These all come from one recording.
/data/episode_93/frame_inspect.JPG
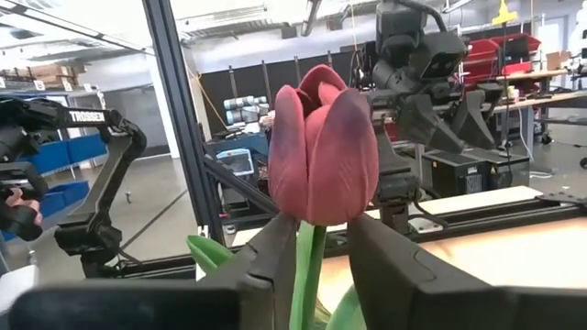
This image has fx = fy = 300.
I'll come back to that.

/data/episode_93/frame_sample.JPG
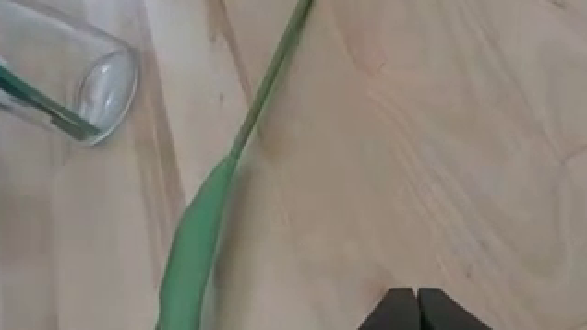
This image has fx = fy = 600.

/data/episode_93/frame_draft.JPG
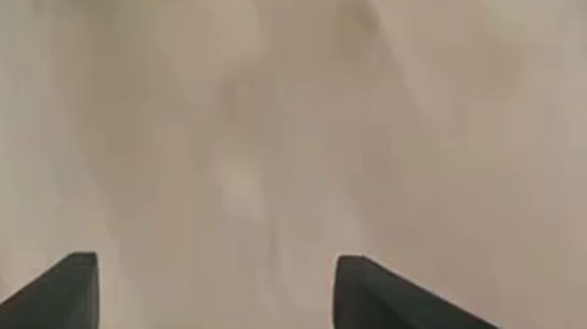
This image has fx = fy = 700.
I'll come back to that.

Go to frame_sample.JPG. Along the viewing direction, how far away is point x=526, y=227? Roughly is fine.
17 cm
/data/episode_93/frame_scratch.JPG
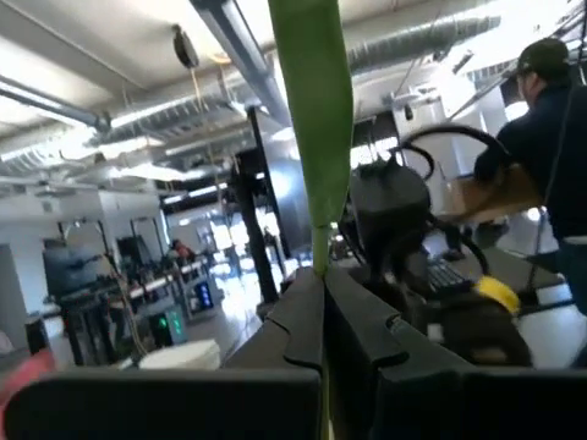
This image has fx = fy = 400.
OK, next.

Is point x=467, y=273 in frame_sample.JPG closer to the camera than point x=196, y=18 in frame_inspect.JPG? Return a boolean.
True
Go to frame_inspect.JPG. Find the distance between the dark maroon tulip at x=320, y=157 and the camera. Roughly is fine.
9 cm
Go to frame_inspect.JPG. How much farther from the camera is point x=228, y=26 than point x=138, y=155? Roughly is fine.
347 cm
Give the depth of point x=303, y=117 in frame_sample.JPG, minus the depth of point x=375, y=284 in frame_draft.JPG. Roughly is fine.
14 cm
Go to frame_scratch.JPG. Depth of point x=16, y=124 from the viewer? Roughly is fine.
406 cm
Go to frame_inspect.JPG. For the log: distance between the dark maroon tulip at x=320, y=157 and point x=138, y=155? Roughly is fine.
69 cm
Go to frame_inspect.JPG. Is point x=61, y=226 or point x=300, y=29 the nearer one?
Point x=61, y=226
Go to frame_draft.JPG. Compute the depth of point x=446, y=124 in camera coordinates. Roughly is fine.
32 cm
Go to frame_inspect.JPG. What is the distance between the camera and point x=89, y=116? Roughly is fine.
57 cm
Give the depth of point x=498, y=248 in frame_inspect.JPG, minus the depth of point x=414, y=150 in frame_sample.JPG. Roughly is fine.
32 cm
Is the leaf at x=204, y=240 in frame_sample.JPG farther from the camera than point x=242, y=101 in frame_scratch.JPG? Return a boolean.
False
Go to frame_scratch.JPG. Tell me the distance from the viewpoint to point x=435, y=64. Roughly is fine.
443 cm
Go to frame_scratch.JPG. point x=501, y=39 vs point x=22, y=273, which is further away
Point x=22, y=273
